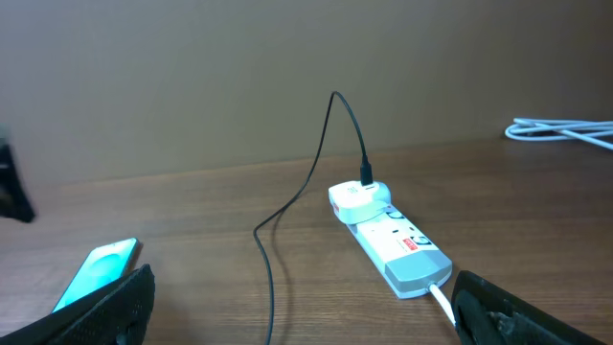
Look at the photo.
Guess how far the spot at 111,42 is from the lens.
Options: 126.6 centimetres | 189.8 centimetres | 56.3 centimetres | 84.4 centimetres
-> 56.3 centimetres
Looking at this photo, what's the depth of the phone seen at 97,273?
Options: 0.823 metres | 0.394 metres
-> 0.394 metres
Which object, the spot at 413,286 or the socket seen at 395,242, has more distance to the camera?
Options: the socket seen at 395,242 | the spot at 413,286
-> the socket seen at 395,242
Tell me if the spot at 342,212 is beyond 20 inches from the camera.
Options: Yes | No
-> No
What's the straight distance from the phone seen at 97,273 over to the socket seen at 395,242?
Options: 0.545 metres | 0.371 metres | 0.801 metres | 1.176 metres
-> 0.371 metres
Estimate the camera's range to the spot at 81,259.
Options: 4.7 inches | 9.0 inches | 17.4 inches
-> 17.4 inches
